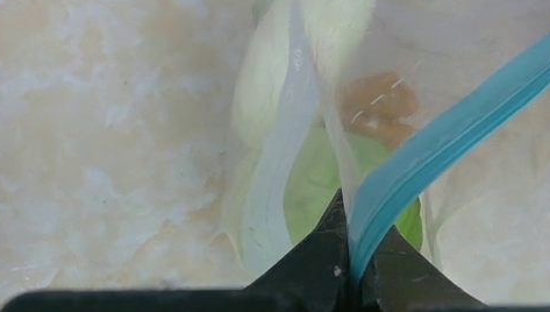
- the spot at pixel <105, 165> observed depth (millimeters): 354
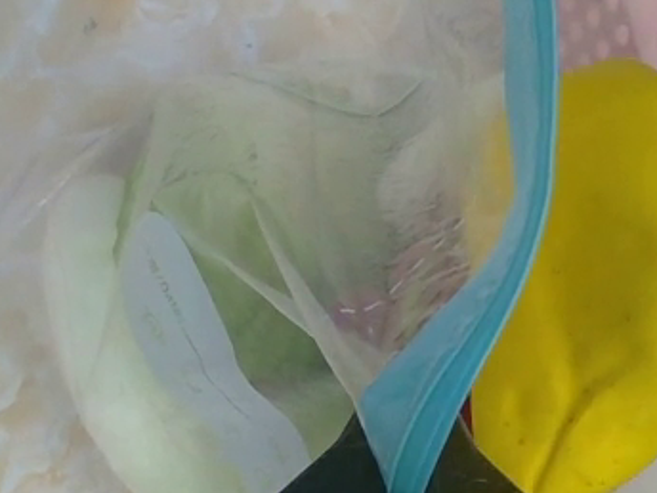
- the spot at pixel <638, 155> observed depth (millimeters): 142
